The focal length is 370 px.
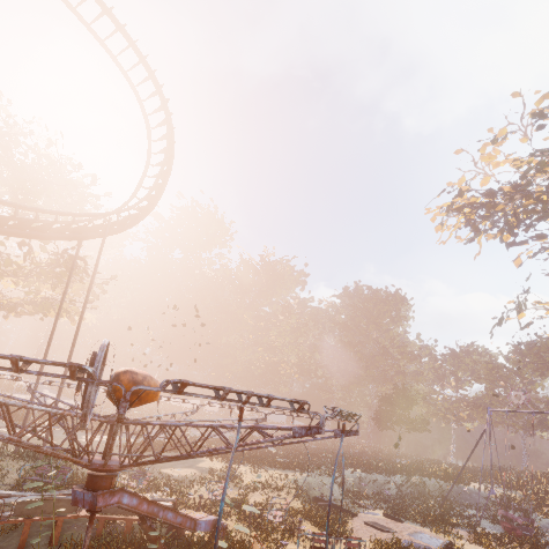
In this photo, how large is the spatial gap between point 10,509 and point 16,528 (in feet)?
5.61

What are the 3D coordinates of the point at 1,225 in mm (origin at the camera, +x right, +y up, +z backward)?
(-10936, 1847, -15330)

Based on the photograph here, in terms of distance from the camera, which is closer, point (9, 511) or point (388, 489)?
point (9, 511)

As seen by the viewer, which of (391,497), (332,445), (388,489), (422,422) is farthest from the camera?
(332,445)

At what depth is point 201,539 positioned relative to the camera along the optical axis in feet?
32.3

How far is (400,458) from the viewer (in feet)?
142

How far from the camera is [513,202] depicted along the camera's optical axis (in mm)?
28042

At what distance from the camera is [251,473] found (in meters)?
20.4

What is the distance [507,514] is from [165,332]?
6005 centimetres

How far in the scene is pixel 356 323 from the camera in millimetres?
63485

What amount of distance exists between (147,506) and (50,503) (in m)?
3.14

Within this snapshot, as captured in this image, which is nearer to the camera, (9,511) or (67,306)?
(9,511)

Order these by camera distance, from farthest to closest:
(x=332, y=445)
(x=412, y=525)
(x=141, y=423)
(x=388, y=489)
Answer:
(x=332, y=445), (x=388, y=489), (x=412, y=525), (x=141, y=423)

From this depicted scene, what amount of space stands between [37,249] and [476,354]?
74.2 metres

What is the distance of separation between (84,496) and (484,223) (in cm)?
3281

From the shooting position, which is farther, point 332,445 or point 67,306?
point 332,445

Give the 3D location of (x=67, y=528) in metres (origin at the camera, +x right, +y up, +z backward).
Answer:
(-5.84, -7.23, -9.97)

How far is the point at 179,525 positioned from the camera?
933cm

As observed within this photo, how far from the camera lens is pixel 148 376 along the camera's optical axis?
428 cm

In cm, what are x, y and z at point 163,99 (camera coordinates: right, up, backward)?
(-634, 986, -2238)

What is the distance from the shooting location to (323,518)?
1400cm

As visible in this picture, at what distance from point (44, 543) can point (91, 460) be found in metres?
4.77

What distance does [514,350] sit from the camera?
5563 centimetres
